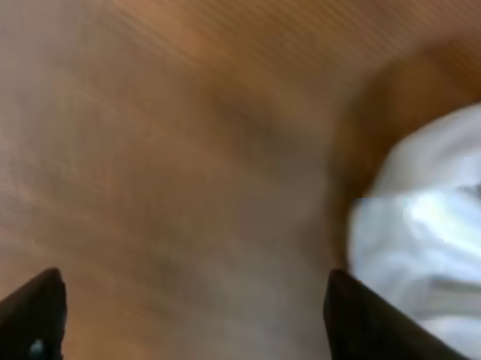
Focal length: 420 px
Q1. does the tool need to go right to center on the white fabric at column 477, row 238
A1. yes

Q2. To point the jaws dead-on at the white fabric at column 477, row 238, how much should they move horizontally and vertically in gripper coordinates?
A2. right by 111 millimeters, then down by 33 millimeters

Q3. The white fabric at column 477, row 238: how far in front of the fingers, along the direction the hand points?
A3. 59 millimeters

